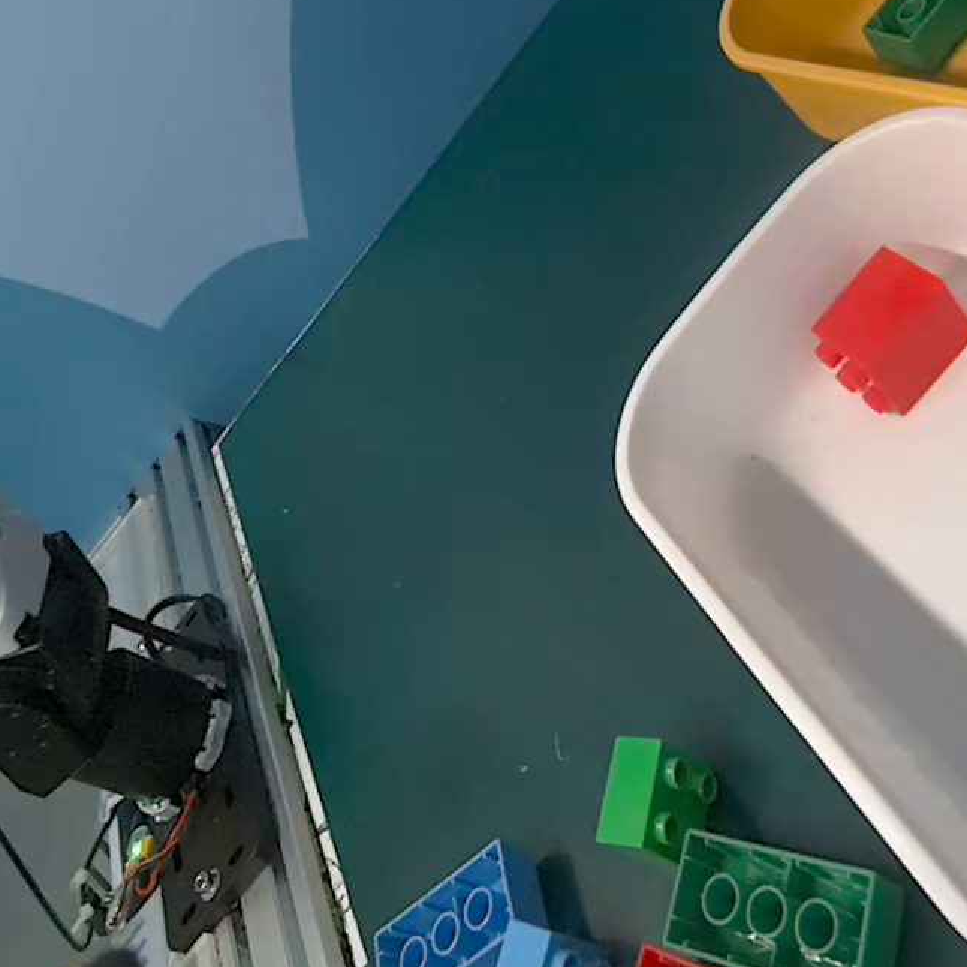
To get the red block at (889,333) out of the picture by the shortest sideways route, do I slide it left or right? right
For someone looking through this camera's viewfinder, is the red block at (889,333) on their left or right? right
